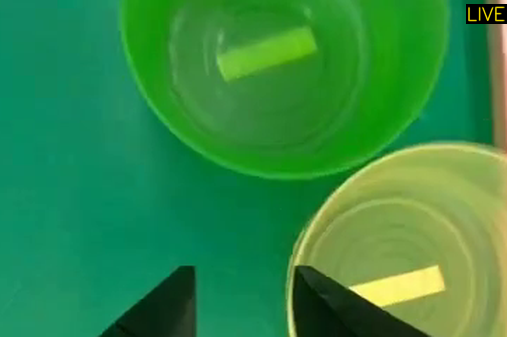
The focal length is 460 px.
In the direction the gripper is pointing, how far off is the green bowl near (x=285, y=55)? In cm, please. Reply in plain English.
Depth-wise, along the approach, the green bowl near (x=285, y=55) lies in front of the fingers by 12 cm.

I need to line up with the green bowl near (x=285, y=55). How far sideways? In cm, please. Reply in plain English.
To be in line with the green bowl near (x=285, y=55), the fingertips should slide 2 cm right.

